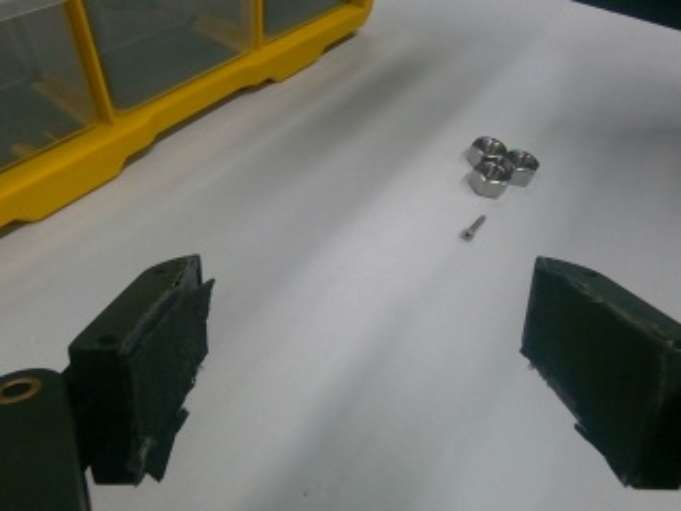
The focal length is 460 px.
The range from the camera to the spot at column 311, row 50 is 355 millimetres.
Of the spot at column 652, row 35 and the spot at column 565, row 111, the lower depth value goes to the spot at column 565, row 111.
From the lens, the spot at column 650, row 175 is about 318 millimetres away.
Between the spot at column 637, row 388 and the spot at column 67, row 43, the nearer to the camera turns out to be the spot at column 637, row 388.
